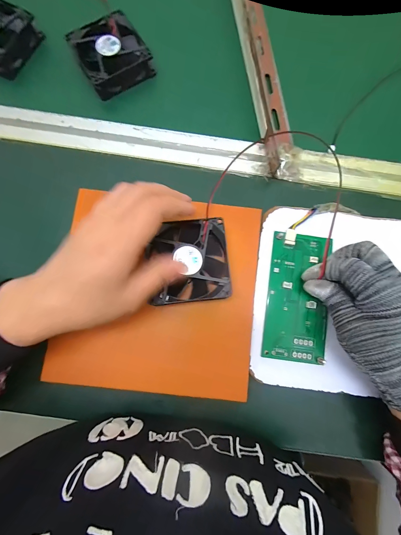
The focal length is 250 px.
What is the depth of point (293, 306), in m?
0.263
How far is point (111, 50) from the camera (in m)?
0.300
